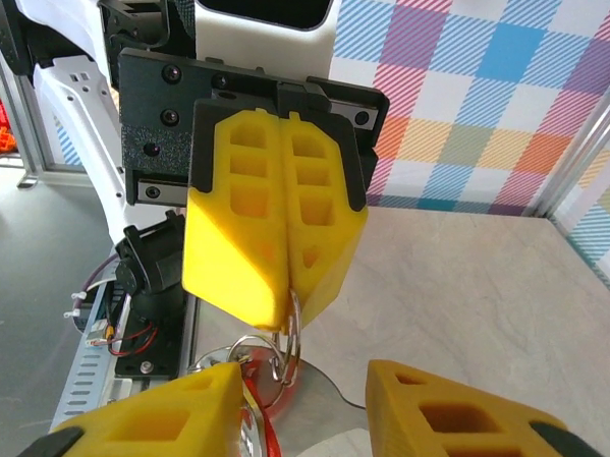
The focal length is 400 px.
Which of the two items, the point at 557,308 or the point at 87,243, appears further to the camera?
the point at 557,308

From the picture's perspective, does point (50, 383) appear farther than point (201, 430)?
Yes

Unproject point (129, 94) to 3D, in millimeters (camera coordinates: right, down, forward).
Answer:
(-59, -45, 133)

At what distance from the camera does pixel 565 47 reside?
0.68 metres

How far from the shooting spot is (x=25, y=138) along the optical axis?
650mm

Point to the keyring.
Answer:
(291, 346)

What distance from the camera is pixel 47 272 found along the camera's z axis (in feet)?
1.75

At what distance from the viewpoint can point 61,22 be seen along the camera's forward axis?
1.075ft

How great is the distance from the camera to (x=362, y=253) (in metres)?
0.67

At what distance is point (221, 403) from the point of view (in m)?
0.07

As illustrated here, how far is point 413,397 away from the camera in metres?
0.07

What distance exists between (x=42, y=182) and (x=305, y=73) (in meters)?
0.68

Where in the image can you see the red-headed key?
(260, 441)

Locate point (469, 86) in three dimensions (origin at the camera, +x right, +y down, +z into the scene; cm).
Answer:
(28.8, -24.9, 70.3)

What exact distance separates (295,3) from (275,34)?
0.046 ft

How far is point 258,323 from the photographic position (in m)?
0.10

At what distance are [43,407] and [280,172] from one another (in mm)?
446

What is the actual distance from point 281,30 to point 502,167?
2.668 ft

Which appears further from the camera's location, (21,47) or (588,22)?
(588,22)
